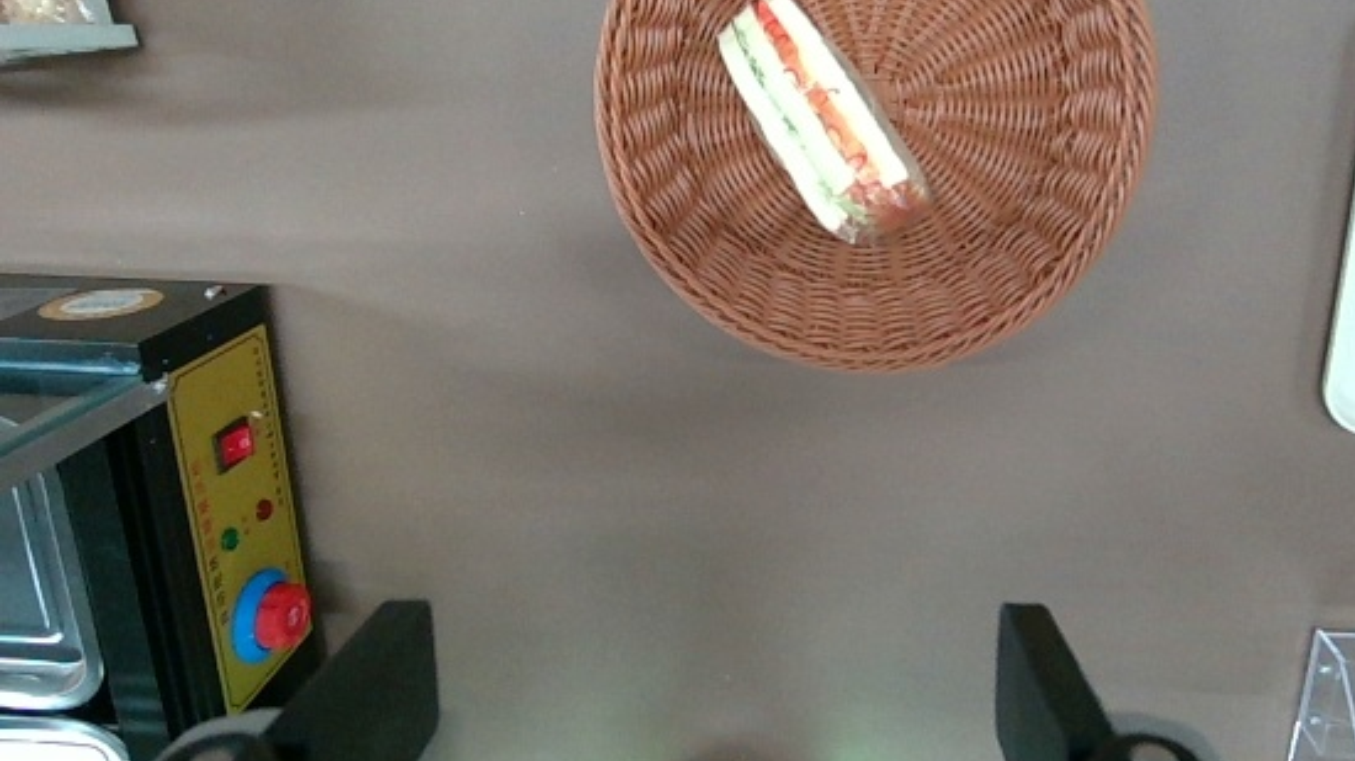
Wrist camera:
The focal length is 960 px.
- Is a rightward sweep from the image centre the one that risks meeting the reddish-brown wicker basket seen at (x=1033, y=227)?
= yes
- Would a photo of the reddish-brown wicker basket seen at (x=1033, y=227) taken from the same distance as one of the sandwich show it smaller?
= no
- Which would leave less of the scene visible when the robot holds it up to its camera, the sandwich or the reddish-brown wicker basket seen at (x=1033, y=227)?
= the reddish-brown wicker basket
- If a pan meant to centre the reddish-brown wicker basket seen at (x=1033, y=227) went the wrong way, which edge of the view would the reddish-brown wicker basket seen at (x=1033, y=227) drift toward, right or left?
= right
